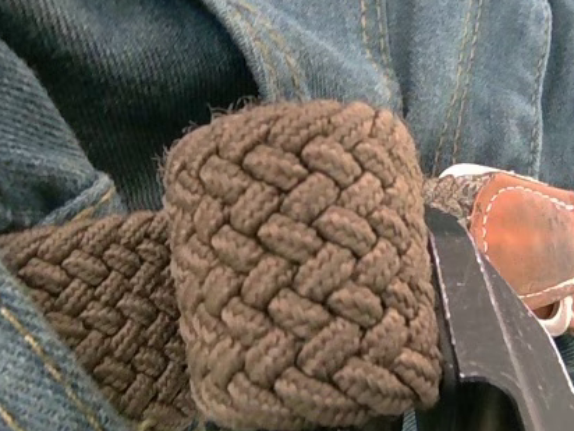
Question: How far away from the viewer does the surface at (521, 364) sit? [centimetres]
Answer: 5.9 cm

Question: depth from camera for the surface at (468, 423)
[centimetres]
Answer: 6.0 cm

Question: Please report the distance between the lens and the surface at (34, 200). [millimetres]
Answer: 85 mm

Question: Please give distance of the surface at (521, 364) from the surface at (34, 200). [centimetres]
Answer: 7.1 cm

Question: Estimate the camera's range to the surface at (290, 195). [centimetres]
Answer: 6.1 cm

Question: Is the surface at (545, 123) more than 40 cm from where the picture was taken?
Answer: no

